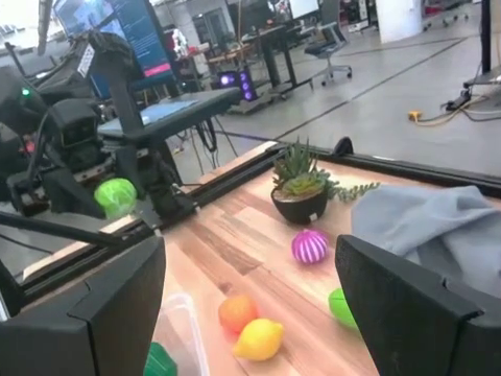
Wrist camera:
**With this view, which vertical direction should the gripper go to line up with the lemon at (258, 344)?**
down

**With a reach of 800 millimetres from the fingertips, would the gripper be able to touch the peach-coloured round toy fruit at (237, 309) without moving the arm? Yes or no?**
yes

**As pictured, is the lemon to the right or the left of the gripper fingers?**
right

